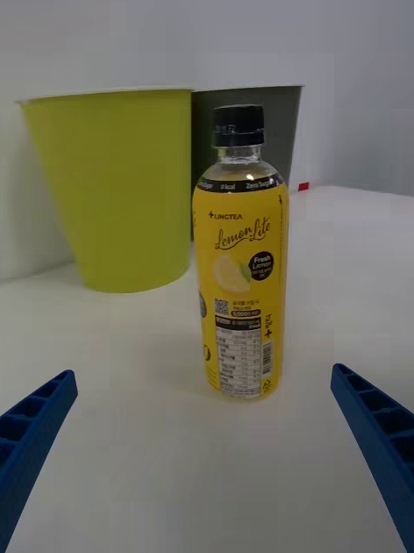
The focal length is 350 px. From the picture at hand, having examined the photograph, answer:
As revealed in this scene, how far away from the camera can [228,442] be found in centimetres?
23.3

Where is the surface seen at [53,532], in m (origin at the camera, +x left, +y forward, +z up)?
(0.084, 0.186, -0.141)

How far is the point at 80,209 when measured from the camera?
1.300ft

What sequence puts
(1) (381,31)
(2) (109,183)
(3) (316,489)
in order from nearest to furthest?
(3) (316,489) → (2) (109,183) → (1) (381,31)

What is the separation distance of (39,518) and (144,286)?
0.281 m

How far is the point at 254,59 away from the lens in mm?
652

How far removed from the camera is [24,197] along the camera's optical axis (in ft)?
1.569

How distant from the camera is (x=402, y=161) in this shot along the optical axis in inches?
44.90

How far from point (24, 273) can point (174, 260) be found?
0.772 ft

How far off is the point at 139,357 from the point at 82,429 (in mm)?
86

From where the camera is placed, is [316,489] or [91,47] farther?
[91,47]

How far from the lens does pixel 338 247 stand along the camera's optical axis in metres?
0.535

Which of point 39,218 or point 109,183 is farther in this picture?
point 39,218

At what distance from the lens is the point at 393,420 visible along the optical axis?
11.2 centimetres

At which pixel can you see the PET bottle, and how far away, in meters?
(241, 260), 0.213 meters

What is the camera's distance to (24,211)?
48.3 cm

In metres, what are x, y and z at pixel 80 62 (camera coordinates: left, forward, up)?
(0.175, 0.472, 0.294)

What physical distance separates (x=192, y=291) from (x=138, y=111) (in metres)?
0.213
